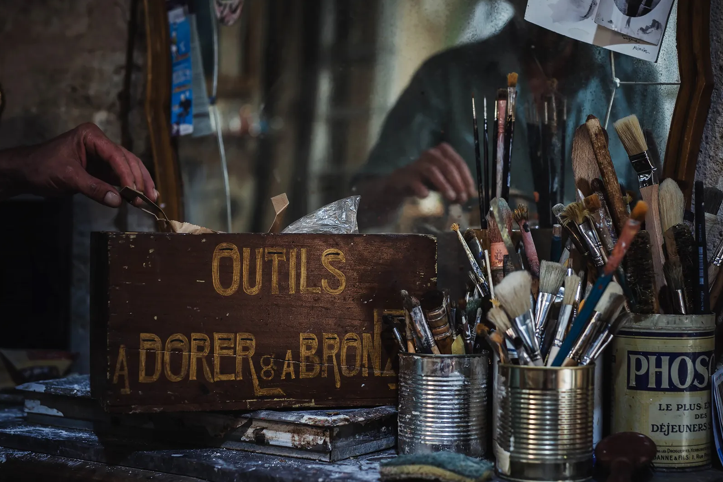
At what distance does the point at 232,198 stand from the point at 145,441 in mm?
557

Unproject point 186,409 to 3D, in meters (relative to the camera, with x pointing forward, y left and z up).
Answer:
(0.92, 0.21, -0.20)

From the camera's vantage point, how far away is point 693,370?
87 cm

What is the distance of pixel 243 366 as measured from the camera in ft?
3.08

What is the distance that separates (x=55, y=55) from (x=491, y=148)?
40.1 inches

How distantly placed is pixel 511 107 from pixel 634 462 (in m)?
0.48

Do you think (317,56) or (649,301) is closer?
(649,301)

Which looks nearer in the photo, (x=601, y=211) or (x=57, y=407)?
(x=601, y=211)

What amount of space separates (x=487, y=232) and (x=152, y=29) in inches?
34.2

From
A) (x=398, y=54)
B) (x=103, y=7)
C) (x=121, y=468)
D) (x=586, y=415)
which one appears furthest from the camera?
(x=103, y=7)

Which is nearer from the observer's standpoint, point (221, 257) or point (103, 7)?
point (221, 257)

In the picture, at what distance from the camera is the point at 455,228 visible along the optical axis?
0.92m

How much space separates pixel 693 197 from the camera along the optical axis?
102cm

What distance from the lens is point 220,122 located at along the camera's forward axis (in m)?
1.45

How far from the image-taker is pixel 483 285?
3.10ft

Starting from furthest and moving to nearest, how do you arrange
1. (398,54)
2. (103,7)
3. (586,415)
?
(103,7)
(398,54)
(586,415)

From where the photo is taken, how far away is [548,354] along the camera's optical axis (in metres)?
0.84

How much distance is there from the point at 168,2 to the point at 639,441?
46.2 inches

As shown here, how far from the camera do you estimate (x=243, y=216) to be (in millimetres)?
1437

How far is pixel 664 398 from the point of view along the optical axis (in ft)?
2.84

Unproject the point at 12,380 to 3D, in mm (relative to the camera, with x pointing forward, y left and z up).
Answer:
(1387, 615, -245)

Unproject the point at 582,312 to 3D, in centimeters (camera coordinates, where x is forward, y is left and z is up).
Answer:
(81, -23, -7)

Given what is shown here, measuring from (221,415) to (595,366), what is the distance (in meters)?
0.45
